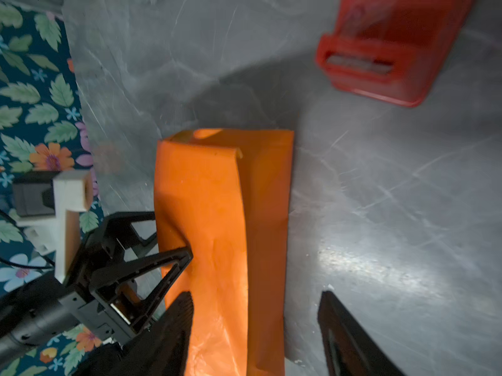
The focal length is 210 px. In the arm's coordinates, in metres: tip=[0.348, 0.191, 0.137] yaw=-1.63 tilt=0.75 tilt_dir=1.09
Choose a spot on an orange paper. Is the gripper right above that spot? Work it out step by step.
Orange paper: at (222, 173)
Going straight down, the gripper lands at: (340, 221)
Gap right in the picture ~ -0.058 m
Gap up in the picture ~ 0.045 m
Picture right, in the arm's axes = (cos(yaw), sin(yaw)) = (cos(-1.63), sin(-1.63)) = (-0.059, -0.998)
Picture up, in the arm's axes = (-sin(yaw), cos(yaw)) = (0.998, -0.059)
Move = gap right * picture right + gap up * picture up = -0.058 * (-0.059, -0.998) + 0.045 * (0.998, -0.059) = (0.048, 0.055) m
Target = tip + move = (0.348, 0.191) + (0.048, 0.055) = (0.396, 0.246) m
Length of the move = sqrt(0.048**2 + 0.055**2) = 0.073 m
Lined up (within 0.02 m)? 0.073 >= 0.02, so no
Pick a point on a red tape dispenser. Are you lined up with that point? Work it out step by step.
Red tape dispenser: at (385, 50)
Going straight down, the gripper lands at: (340, 221)
Gap right in the picture ~ 0.034 m
Gap up in the picture ~ 0.103 m
Picture right, in the arm's axes = (cos(yaw), sin(yaw)) = (cos(-1.63), sin(-1.63)) = (-0.059, -0.998)
Picture up, in the arm's axes = (-sin(yaw), cos(yaw)) = (0.998, -0.059)
Move = gap right * picture right + gap up * picture up = 0.034 * (-0.059, -0.998) + 0.103 * (0.998, -0.059) = (0.101, -0.040) m
Target = tip + move = (0.348, 0.191) + (0.101, -0.040) = (0.449, 0.151) m
Length of the move = sqrt(0.101**2 + (-0.040)**2) = 0.109 m
Lined up (within 0.02 m)? 0.109 >= 0.02, so no
